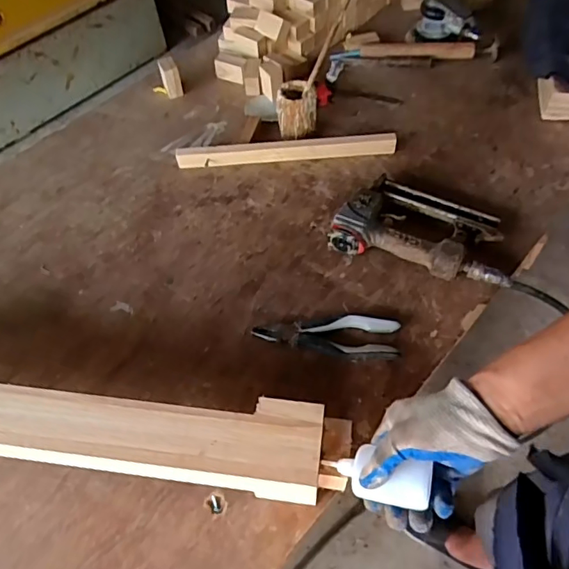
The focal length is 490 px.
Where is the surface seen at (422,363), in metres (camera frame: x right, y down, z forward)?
(0.182, 0.105, 0.640)

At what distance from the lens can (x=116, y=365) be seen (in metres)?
0.668

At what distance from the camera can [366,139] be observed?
32.25 inches

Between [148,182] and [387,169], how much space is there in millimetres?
413

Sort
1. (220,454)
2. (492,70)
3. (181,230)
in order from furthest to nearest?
(492,70), (181,230), (220,454)

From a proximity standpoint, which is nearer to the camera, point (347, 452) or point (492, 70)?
point (347, 452)

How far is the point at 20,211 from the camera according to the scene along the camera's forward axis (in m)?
0.822

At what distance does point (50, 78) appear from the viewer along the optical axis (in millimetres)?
1745

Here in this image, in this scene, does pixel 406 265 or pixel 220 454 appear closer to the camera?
pixel 220 454

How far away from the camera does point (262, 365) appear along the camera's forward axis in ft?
2.145

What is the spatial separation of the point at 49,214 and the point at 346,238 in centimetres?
49.7

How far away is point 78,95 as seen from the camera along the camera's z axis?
1840mm

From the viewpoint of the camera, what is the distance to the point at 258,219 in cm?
79.7

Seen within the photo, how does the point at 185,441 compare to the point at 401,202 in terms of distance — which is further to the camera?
the point at 401,202

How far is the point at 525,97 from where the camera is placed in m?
0.865

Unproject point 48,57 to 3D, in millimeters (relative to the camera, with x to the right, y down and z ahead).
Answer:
(-825, -794, 1701)

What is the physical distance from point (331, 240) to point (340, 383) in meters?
0.215

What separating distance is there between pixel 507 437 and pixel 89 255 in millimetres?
639

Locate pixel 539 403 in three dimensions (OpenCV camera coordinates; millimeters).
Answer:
(214, 100, 407)

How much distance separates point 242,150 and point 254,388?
1.364 ft

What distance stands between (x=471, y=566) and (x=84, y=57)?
196.7 centimetres

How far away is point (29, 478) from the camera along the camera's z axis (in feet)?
1.949

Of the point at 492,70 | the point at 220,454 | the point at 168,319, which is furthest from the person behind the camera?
the point at 492,70
